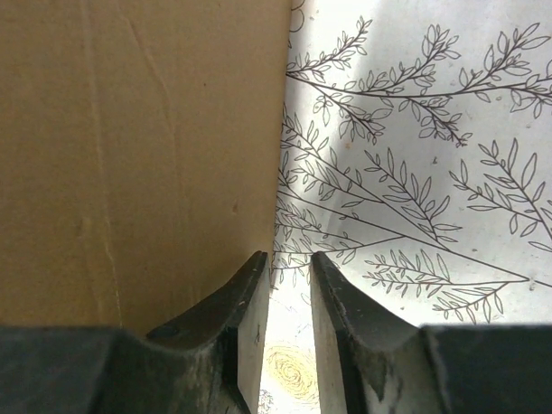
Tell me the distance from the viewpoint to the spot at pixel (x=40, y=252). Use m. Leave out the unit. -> 0.08
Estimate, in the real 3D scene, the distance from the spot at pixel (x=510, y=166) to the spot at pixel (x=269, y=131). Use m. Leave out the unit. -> 0.08
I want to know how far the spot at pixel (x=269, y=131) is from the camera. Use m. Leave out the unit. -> 0.14
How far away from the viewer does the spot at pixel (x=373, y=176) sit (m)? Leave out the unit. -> 0.13
